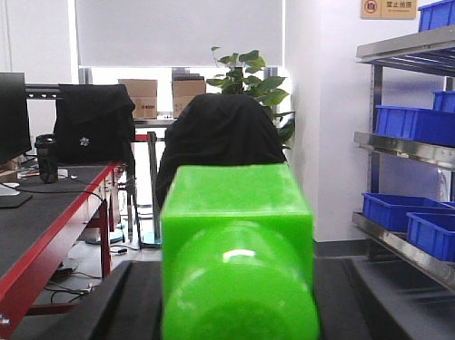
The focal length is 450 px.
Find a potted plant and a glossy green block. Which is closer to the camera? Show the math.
Potted plant: at (240, 81), depth ≈ 317.0 cm
Glossy green block: at (240, 321), depth ≈ 8.0 cm
Compare the depths: 8.0 < 317.0
Closer: glossy green block
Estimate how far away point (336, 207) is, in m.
2.849
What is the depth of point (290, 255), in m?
0.089
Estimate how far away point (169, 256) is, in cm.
9.1
